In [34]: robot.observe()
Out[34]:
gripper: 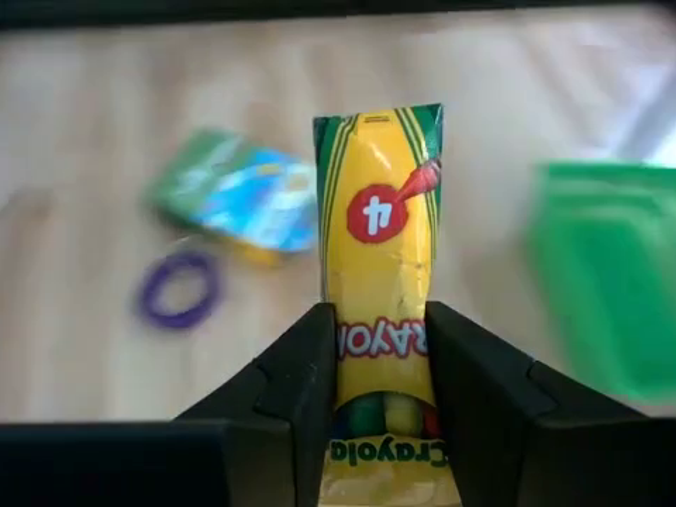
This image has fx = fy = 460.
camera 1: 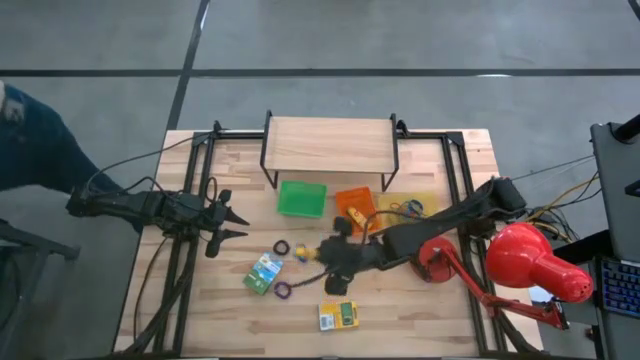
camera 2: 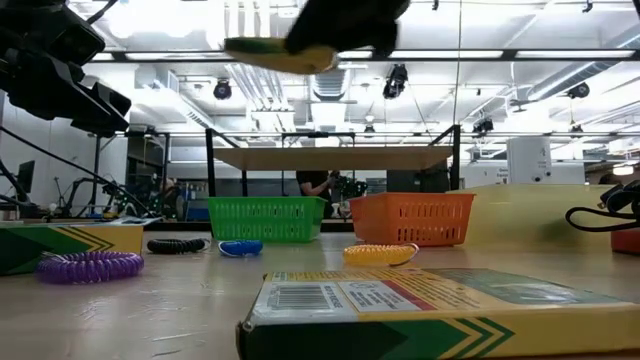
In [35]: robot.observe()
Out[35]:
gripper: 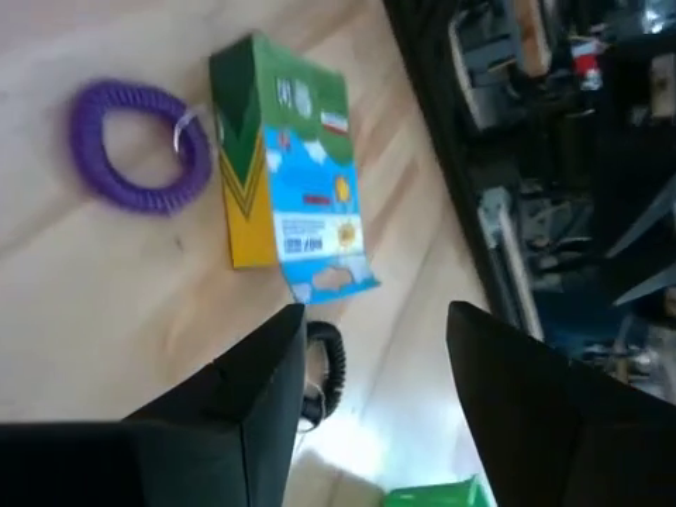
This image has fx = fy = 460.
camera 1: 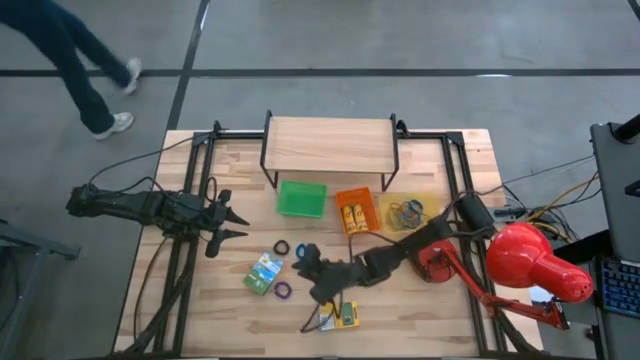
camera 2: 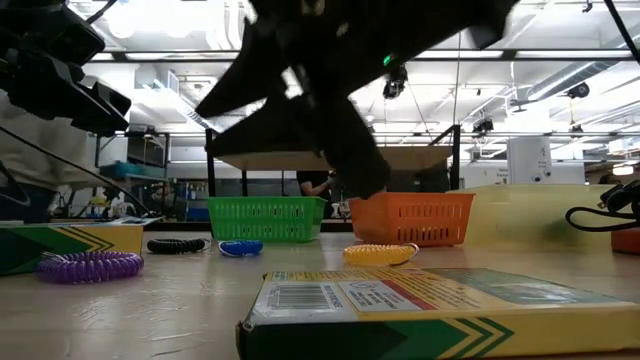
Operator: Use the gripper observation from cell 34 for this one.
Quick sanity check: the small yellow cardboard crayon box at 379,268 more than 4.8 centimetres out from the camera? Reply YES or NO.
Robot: YES
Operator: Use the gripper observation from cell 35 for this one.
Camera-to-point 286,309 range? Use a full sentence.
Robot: Judging by eye, point 286,309 is 10.3 centimetres from the camera.
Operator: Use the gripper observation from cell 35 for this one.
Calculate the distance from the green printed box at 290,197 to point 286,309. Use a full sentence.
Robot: As the crow flies, the green printed box at 290,197 to point 286,309 is 10.0 centimetres.
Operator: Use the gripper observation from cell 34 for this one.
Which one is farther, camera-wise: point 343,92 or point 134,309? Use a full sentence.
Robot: Between point 343,92 and point 134,309, the object deeper in the scene is point 343,92.
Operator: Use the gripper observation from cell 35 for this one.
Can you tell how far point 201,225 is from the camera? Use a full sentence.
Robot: From the lens, point 201,225 is about 18.9 centimetres away.
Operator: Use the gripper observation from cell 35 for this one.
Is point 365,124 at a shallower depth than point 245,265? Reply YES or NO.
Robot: NO
